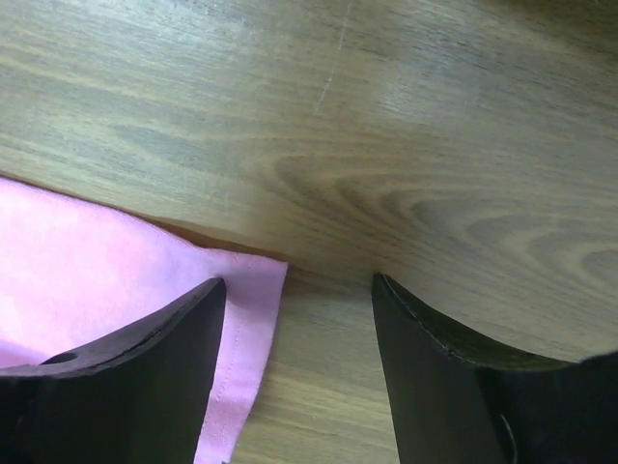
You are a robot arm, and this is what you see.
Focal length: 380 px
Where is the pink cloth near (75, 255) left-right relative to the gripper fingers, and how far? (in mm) Left by 92 millimeters.
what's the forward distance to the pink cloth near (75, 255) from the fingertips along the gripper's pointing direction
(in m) 0.013 meters.
